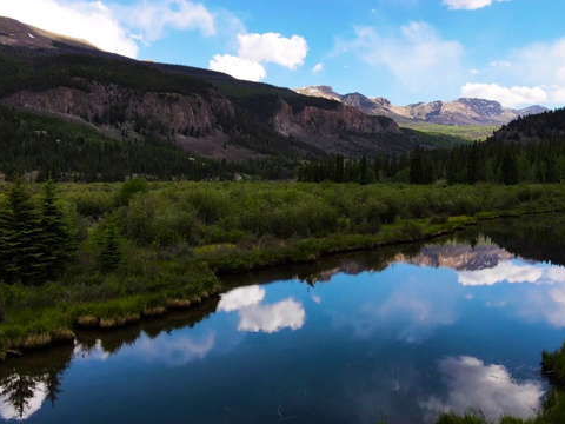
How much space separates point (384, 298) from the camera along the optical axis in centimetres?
3179

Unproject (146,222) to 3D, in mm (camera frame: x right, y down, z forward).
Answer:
(-11682, 869, 40008)

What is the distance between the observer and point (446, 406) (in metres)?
16.4

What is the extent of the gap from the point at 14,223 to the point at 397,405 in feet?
74.8

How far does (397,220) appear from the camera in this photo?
210 feet

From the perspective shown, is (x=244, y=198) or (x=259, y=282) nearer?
(x=259, y=282)

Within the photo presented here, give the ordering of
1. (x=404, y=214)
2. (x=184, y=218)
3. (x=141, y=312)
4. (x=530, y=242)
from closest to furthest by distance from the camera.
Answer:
1. (x=141, y=312)
2. (x=184, y=218)
3. (x=530, y=242)
4. (x=404, y=214)

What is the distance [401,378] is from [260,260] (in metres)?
20.5

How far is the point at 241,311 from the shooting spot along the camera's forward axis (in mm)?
28371

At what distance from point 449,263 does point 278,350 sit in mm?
26208

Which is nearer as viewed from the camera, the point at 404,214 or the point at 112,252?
the point at 112,252

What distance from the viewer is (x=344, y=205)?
61.4m

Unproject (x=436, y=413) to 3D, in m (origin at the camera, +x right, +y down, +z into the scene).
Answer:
(5.36, 7.04, 15.89)

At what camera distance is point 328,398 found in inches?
683

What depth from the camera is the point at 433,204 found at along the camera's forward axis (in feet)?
239

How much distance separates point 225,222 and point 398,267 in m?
18.3

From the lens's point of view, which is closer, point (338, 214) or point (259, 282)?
point (259, 282)

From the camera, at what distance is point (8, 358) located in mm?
20219

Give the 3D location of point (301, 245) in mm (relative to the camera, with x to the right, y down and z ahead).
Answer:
(1798, 3083, 42151)

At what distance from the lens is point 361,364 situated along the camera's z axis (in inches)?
808

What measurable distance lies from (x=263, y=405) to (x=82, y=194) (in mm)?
52597

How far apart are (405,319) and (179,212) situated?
958 inches

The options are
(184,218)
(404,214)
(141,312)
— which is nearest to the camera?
(141,312)
